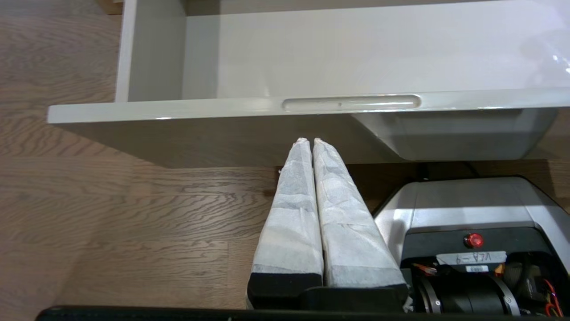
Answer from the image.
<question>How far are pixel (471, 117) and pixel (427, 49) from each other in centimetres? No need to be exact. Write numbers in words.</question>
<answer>Twenty-eight centimetres.</answer>
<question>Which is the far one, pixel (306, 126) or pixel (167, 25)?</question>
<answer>Pixel (167, 25).</answer>
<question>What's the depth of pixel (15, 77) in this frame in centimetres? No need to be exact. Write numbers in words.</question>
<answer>One hundred centimetres.</answer>
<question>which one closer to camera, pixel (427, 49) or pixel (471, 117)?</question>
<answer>Pixel (471, 117).</answer>
